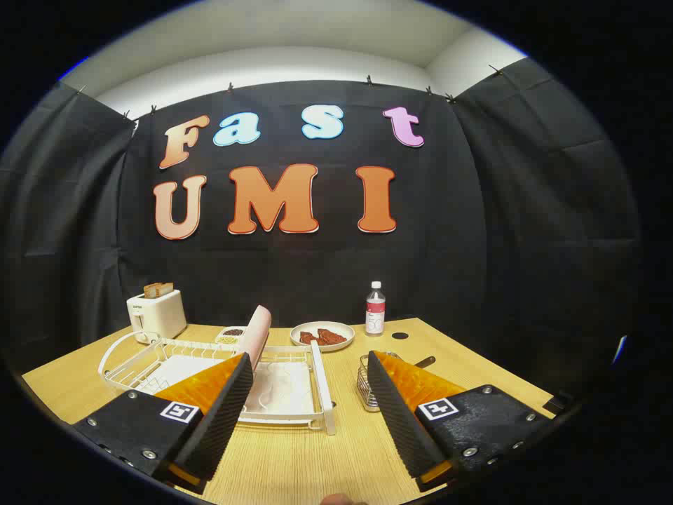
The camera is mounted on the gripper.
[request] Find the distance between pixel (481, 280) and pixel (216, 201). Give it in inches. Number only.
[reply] 47.2
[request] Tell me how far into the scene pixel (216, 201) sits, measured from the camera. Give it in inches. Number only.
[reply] 31.3
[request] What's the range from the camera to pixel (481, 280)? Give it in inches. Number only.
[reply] 35.2
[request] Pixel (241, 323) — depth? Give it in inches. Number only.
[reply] 32.5
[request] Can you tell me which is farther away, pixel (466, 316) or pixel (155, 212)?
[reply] pixel (466, 316)
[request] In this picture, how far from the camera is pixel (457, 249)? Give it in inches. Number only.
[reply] 35.1
